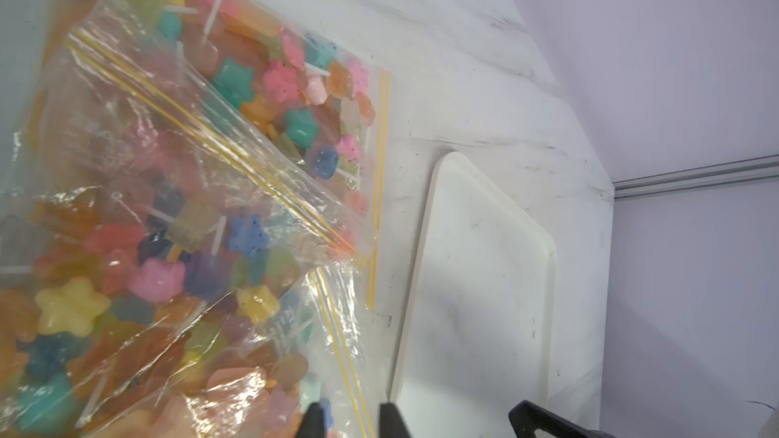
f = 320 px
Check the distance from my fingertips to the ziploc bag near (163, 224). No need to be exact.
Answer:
5in
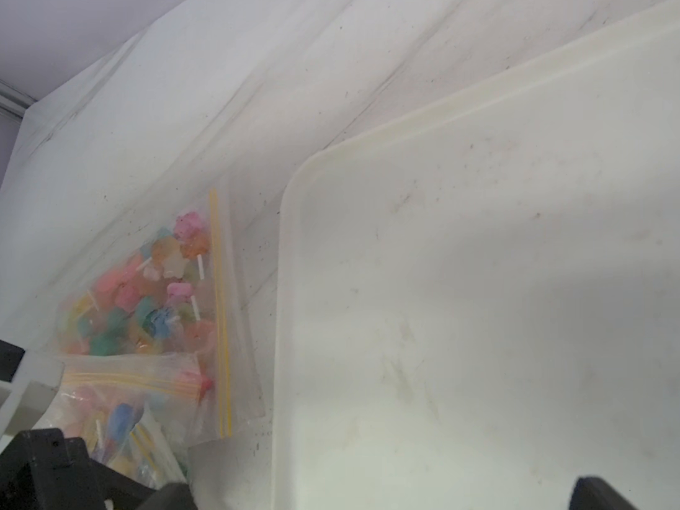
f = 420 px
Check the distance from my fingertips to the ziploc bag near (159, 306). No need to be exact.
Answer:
11in
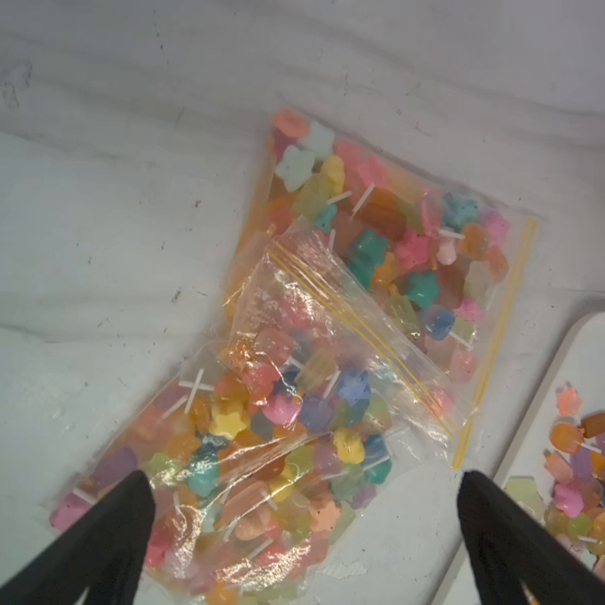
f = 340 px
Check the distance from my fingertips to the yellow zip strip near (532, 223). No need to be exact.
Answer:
10in
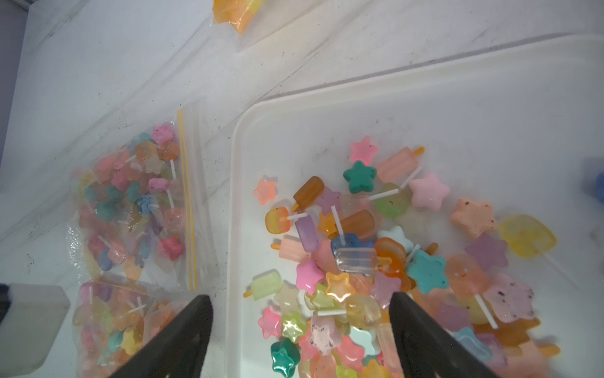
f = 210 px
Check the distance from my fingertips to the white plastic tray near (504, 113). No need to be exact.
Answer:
7in
